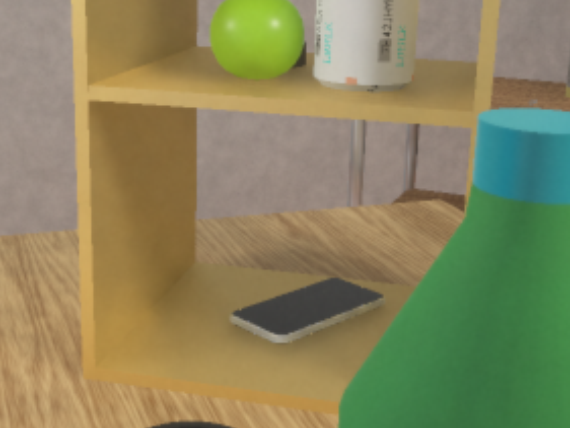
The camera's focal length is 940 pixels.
Out of the phone near [307, 309] and the jar near [368, 11], closest to the camera is the jar.
From where the picture was taken, the surface at [201, 234] is about 111.2 centimeters away.
distance from the jar near [368, 11] to the surface at [291, 378] is roughly 29.0 centimeters
The camera is separated from the surface at [179, 226] by 92.3 centimeters.
By my estimate, the surface at [291, 378] is 74.2 centimeters from the camera.
